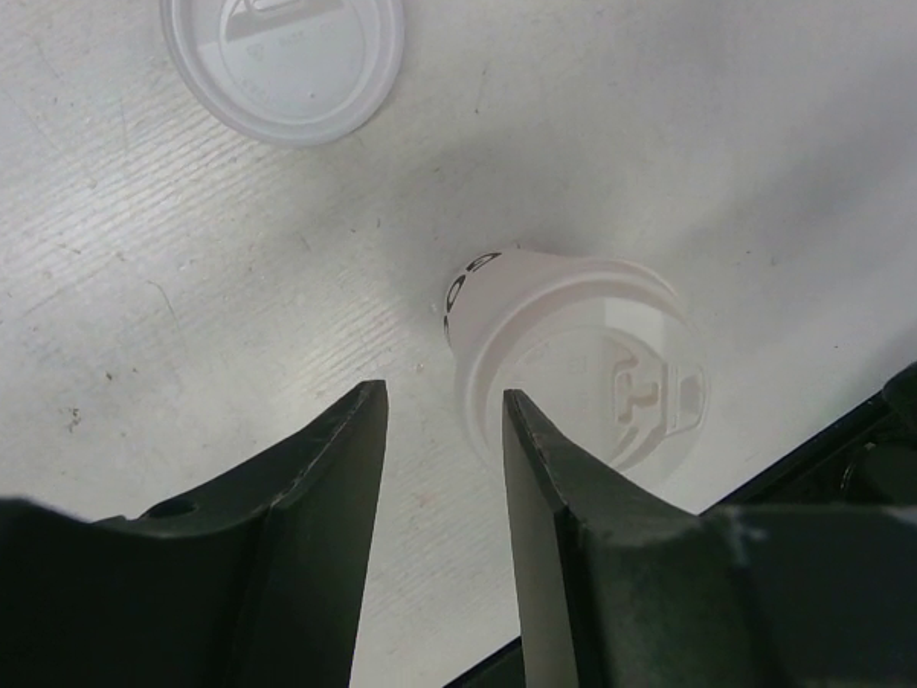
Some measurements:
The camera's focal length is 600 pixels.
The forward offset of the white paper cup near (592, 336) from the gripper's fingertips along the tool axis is 3.9 cm.
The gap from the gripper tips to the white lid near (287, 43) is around 18.1 cm.
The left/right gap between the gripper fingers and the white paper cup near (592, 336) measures 4.6 cm right.
